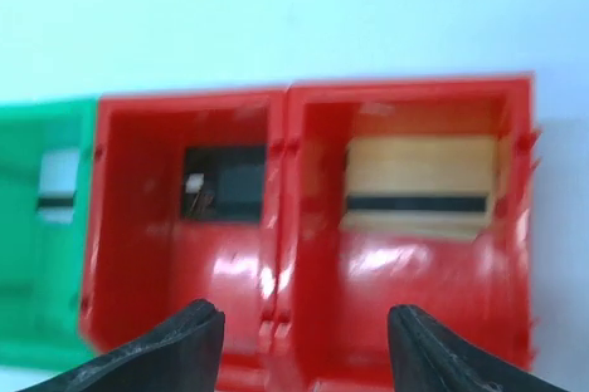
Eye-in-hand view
(1) Looking at this photo, which side of the gold card near (x=422, y=179) holds the silvery card near (x=62, y=185), right or left?
Solution: left
(2) Would it be wrong to say the gripper is to the left of the black card near (x=228, y=182) in the wrist camera image?
Solution: yes
(3) If you push the black card near (x=228, y=182) sideways from its right side, as seen from the camera, does it move toward the gripper or away from the gripper?
Solution: away from the gripper
(4) If you push the silvery card near (x=62, y=185) toward the centre of the photo, on which side of it are you, right or left?
Solution: left
(5) Rotate the picture 90 degrees anticlockwise: which edge, bottom or top, is the gold card near (x=422, y=179) now closer to?
Solution: top
